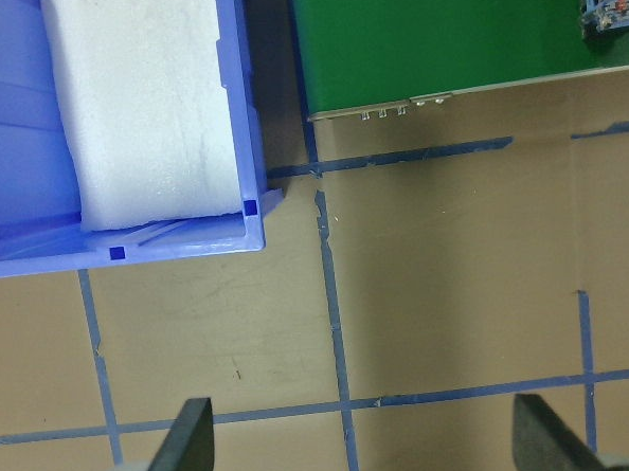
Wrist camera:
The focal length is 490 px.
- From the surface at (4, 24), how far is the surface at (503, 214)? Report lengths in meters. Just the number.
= 0.450
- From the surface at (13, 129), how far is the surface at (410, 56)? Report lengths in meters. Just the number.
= 0.309
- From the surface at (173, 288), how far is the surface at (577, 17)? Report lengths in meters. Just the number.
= 0.420
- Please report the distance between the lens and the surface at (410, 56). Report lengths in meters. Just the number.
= 0.374
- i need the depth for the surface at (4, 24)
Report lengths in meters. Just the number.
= 0.381
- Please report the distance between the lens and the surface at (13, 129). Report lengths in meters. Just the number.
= 0.378
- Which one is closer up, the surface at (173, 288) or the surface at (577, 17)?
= surface at (577, 17)
